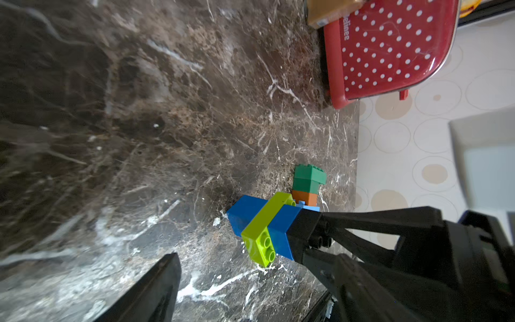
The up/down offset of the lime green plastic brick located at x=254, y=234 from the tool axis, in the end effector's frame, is 4 centimetres down.
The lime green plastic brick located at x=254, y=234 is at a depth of 16 centimetres.
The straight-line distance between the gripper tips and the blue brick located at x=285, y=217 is 7 centimetres.
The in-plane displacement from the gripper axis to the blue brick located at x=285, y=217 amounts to 3 centimetres right and 3 centimetres down.
